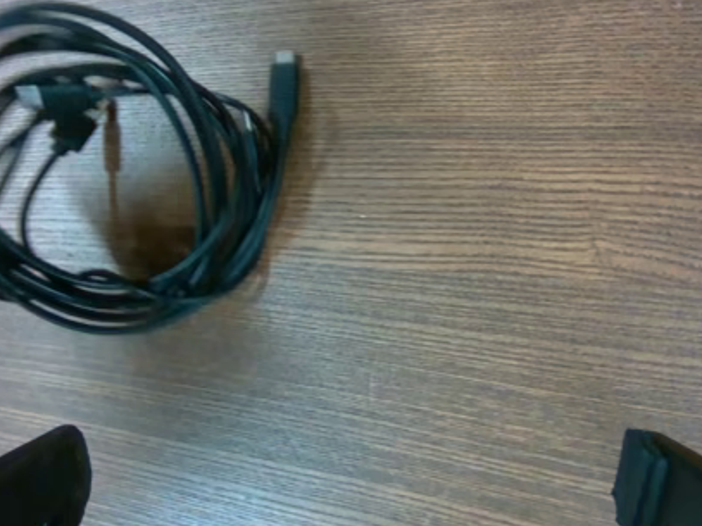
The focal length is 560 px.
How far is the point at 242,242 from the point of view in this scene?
235 mm

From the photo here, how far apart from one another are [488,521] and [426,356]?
63 millimetres

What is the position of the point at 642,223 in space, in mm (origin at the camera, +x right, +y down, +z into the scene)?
(101, -14, 191)

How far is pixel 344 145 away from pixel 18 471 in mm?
175

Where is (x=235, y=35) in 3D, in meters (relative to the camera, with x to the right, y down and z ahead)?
(-0.051, -0.101, 0.247)

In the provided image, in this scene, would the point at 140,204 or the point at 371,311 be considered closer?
the point at 371,311

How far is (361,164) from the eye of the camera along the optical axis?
22.5cm

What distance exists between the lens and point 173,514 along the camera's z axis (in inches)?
9.74

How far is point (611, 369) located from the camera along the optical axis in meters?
0.192

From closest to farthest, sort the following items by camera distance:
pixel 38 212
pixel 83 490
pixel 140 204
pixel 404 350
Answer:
pixel 83 490
pixel 404 350
pixel 140 204
pixel 38 212

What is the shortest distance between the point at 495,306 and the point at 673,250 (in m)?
0.063

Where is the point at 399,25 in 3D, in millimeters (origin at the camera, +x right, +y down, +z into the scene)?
(20, -96, 222)

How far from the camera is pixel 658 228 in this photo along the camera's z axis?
18.9 cm

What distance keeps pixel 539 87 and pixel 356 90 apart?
0.235 feet

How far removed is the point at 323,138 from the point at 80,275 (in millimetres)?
123

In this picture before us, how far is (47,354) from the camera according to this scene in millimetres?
274

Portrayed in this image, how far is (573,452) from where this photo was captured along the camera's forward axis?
19.5 centimetres

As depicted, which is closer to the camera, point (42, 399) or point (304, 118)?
point (304, 118)

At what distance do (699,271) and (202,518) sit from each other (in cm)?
21.8

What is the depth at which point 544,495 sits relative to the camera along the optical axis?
0.650 ft

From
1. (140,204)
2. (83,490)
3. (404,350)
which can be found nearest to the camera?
(83,490)

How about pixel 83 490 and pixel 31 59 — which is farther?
pixel 31 59

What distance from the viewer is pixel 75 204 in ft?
0.893
